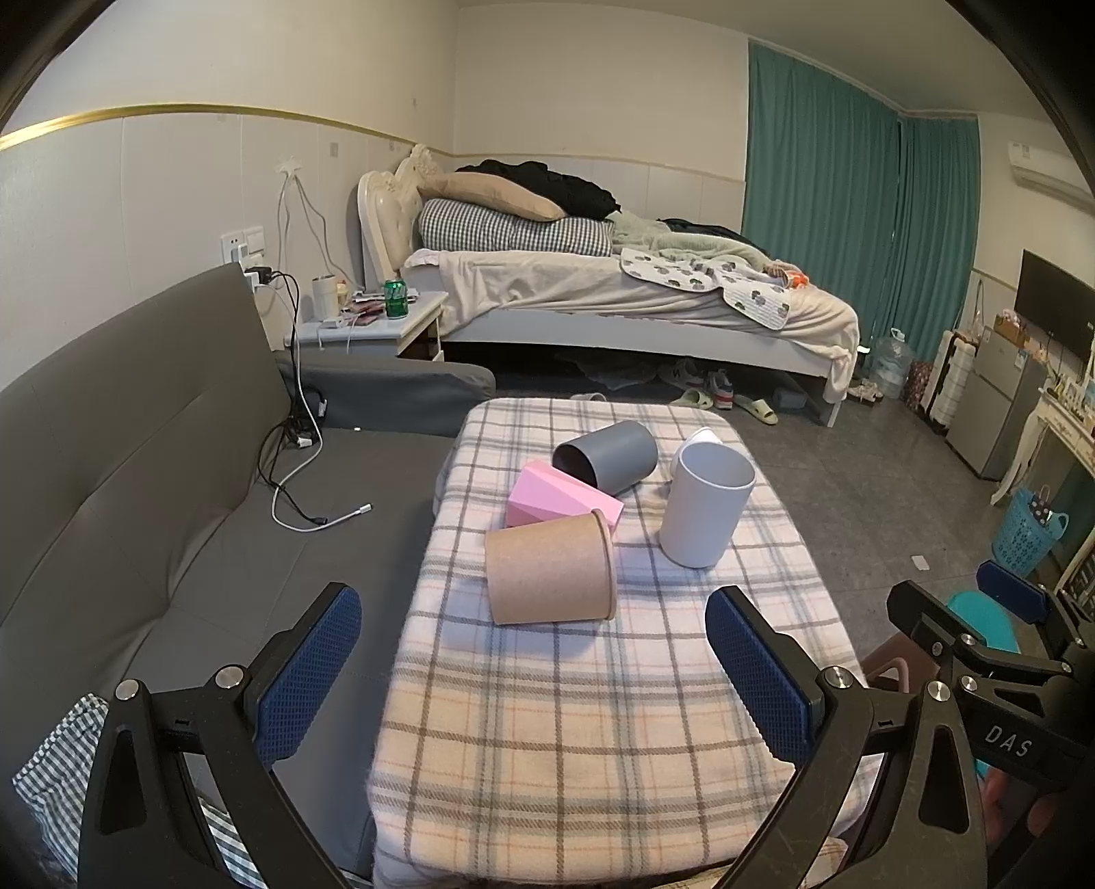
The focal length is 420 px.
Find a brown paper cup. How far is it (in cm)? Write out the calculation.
Pixel: (549, 572)
Edge pixels: (487, 576), (613, 563)
Span in pixels = √((613 - 487)² + (576 - 563)²) = 127 px
Physical span ≈ 8.8 cm
Distance = focal length × physical span / span in pixels = 420 × 8.8 / 127 = 29.1 cm
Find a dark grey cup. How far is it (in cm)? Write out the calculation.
Pixel: (610, 458)
Edge pixels: (595, 431), (619, 492)
Span in pixels = √((619 - 595)² + (492 - 431)²) = 66 px
Physical span ≈ 6.8 cm
Distance = focal length × physical span / span in pixels = 420 × 6.8 / 66 = 43.3 cm
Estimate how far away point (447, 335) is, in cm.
159.0
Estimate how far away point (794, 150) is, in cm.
202.6
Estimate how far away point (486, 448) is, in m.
0.529
